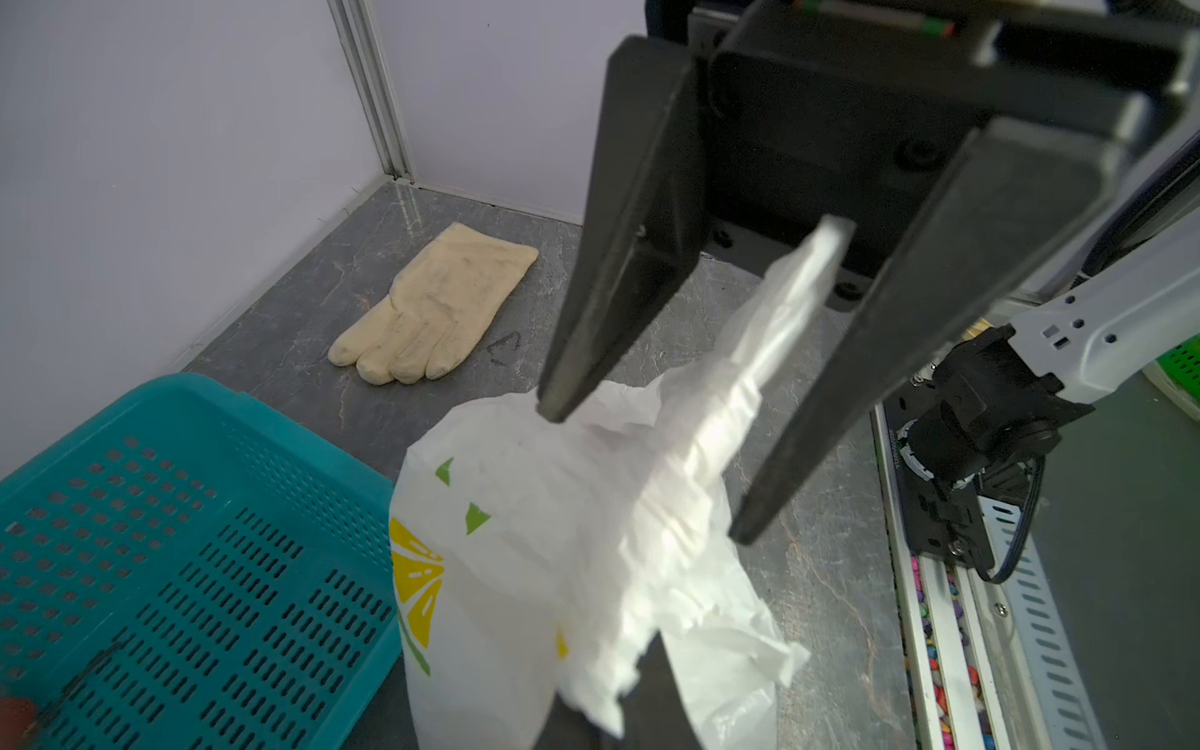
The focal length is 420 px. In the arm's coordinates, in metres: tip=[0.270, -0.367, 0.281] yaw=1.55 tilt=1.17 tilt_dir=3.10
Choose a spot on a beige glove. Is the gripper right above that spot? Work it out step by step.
Beige glove: pixel (414, 337)
Where the gripper would land: (588, 708)
Offset right in the picture ≈ -0.195 m
Offset up in the picture ≈ 0.304 m
Picture right, in the arm's axes = (cos(yaw), sin(yaw)) = (cos(1.55), sin(1.55)) = (0.021, 1.000)
Picture up, in the arm's axes = (-sin(yaw), cos(yaw)) = (-1.000, 0.021)
Move = offset right × picture right + offset up × picture up = -0.195 × (0.021, 1.000) + 0.304 × (-1.000, 0.021) = (-0.308, -0.189) m
New position = tip + move = (0.270, -0.367) + (-0.308, -0.189) = (-0.038, -0.556) m
Length of the move = √((-0.308)² + (-0.189)²) = 0.361 m
Lined up (within 0.02 m)? 0.361 ≥ 0.02, so no
